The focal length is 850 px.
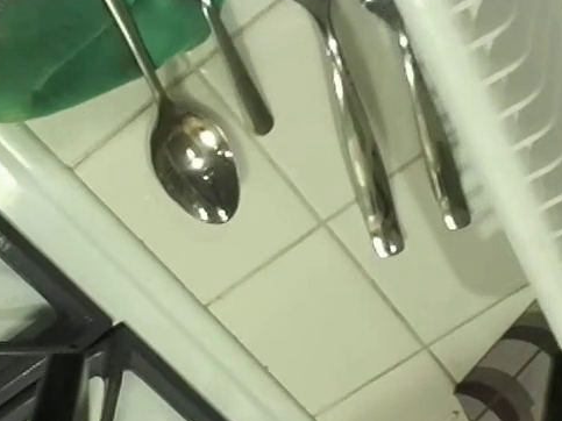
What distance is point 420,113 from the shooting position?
439 millimetres

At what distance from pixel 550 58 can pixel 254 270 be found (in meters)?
0.190

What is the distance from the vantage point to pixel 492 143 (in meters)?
0.332

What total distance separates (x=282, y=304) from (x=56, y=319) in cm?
12.9

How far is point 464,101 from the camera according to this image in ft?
1.054

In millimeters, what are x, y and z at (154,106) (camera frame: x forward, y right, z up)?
(415, -62, 51)

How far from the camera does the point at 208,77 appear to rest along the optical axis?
41.5 cm

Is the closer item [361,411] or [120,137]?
[120,137]

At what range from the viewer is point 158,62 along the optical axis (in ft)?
1.281

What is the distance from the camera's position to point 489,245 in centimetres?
49.7

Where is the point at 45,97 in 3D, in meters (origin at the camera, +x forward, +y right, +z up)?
(0.355, -0.099, 0.048)

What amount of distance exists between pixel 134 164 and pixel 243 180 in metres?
0.058

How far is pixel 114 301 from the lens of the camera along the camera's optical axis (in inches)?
18.60

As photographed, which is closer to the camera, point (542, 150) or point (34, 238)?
point (542, 150)

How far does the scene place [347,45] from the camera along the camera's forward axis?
1.389 feet

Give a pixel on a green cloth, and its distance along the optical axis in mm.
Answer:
(48,56), 354 mm

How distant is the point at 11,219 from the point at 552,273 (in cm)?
26.2

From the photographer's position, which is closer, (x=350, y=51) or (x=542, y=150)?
(x=542, y=150)

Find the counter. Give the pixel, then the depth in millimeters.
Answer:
(307, 341), 508 millimeters
